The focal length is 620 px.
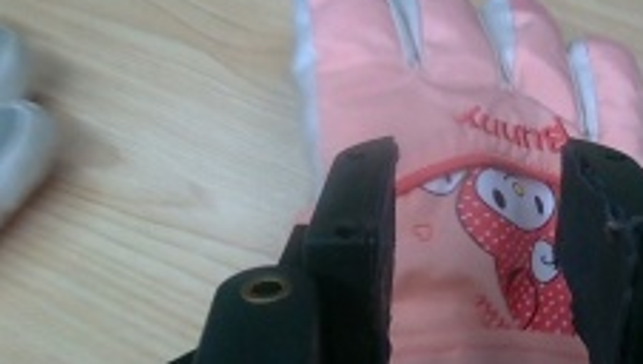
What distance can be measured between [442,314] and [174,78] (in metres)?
0.155

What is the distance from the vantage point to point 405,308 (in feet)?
0.386

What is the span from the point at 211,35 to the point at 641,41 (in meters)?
0.160

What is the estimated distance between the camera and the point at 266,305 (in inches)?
2.71

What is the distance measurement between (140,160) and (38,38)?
7.9 centimetres

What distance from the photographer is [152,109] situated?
0.228m

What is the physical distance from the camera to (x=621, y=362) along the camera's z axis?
0.071m

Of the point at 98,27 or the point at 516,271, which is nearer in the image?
the point at 516,271

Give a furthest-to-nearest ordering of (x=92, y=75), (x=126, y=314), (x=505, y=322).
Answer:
(x=92, y=75), (x=126, y=314), (x=505, y=322)

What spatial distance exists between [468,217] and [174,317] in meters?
0.098

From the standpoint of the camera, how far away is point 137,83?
0.236 meters

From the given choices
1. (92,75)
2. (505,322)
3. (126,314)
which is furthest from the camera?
(92,75)

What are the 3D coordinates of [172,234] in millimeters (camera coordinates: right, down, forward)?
(-45, 16, 201)

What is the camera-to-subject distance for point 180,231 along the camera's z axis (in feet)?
0.660

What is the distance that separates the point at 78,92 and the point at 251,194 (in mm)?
82

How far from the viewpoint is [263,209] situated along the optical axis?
200mm

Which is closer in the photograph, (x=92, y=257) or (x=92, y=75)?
(x=92, y=257)

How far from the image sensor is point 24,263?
205 mm

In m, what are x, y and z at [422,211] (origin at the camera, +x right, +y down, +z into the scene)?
(0.022, 0.006, 0.129)

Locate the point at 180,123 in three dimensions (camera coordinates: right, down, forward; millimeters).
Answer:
(-47, -20, 223)

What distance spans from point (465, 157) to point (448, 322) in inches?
1.67

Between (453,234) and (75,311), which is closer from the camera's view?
(453,234)

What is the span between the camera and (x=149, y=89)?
233 mm
